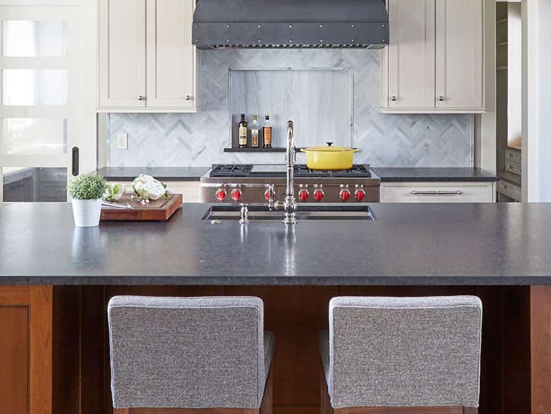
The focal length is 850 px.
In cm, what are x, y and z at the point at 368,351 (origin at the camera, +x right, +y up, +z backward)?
(24, -38, -225)

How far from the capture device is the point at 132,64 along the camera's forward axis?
5.49 metres

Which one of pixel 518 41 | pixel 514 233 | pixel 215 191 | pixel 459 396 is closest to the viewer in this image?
pixel 459 396

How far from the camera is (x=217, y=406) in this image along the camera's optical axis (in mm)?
2329

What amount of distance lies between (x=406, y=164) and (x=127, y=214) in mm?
3069

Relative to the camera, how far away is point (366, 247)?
108 inches

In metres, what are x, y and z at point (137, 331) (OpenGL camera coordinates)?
(-0.36, -0.32, -2.26)

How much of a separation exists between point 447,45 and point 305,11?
3.29ft

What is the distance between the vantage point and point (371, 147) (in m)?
5.97

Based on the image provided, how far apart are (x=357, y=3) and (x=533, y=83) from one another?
2.99m

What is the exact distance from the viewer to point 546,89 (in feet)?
24.5

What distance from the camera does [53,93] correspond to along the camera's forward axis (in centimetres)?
586

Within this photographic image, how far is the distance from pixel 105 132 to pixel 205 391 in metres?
3.89

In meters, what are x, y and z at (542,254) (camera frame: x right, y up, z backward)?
(0.81, -0.14, -2.57)

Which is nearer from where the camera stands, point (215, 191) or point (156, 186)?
point (156, 186)

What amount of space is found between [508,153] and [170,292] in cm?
635

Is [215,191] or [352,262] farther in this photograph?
[215,191]

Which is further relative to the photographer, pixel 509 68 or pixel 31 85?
pixel 509 68

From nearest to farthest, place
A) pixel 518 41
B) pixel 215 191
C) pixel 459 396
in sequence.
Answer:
pixel 459 396 < pixel 215 191 < pixel 518 41

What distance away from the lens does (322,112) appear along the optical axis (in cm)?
596

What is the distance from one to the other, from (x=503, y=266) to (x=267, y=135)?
369 centimetres

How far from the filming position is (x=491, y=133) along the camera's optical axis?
5.86 m

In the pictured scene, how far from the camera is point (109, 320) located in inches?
88.9
